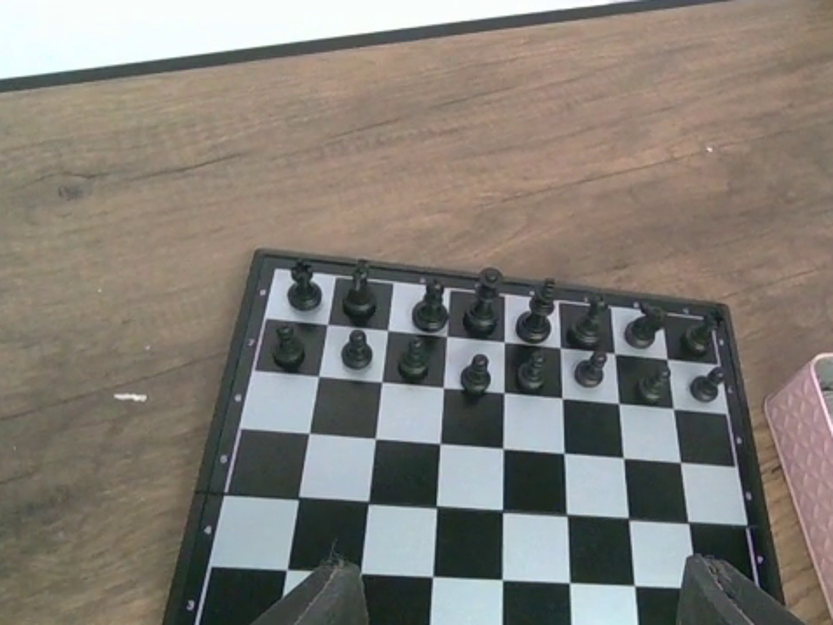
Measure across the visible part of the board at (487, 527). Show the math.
Real span ≈ 27.8 cm
Edge pixels: (196, 493), (772, 561)
Span in the image = sqrt((772 - 196)^2 + (561 - 493)^2) = 580 px
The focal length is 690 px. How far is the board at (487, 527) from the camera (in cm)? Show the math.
Depth = focal length * real span / span in the image = 690 * 27.8 / 580 = 33.1 cm
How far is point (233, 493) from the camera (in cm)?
30.9
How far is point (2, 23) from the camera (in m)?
0.420
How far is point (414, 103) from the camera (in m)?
0.490
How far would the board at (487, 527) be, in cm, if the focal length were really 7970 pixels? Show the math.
Depth = focal length * real span / span in the image = 7970 * 27.8 / 580 = 382.0 cm
